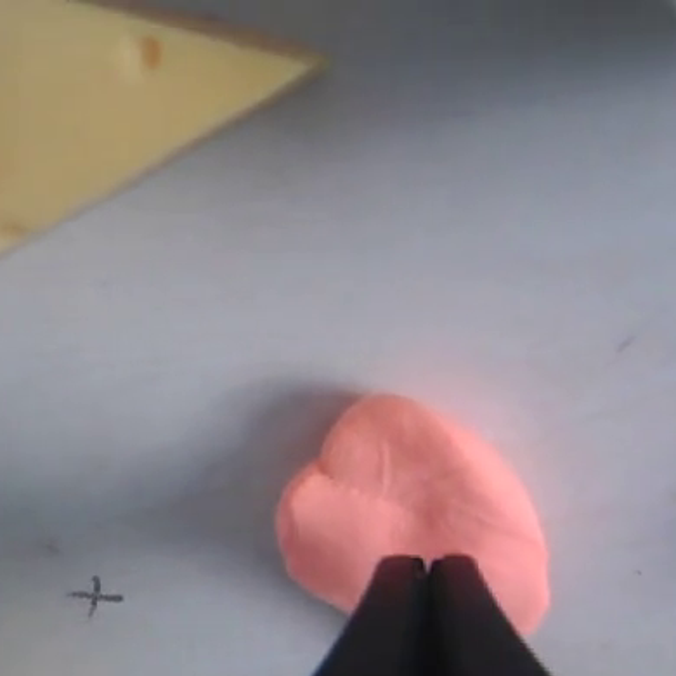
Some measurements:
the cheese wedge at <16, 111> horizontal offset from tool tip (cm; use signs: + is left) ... 5
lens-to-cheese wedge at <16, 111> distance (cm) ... 10
